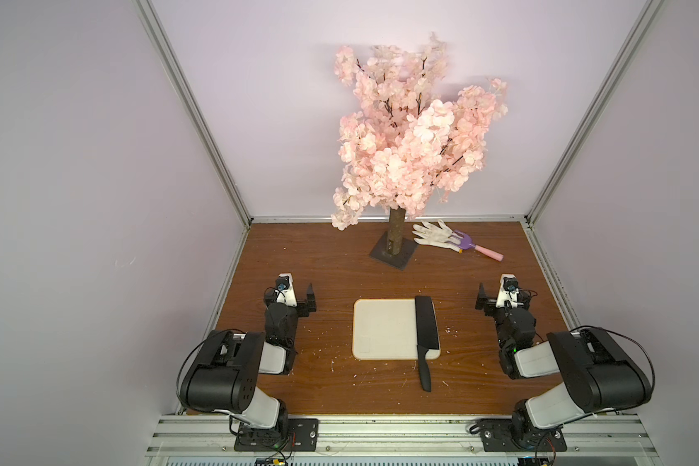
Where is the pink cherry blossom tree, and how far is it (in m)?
(402, 146), 0.617 m
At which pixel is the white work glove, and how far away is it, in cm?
(425, 232), 118.7 cm
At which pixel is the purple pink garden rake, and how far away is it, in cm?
(466, 243), 113.6 cm
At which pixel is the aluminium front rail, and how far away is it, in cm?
(608, 434), 75.3 cm
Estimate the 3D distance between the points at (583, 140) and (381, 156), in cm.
76.7
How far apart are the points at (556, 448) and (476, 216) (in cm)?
82.8
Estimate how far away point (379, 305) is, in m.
0.982
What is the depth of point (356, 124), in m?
0.638
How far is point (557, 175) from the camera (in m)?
1.069
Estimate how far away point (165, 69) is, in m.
0.807
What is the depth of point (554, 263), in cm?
114.4
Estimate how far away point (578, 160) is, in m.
1.002
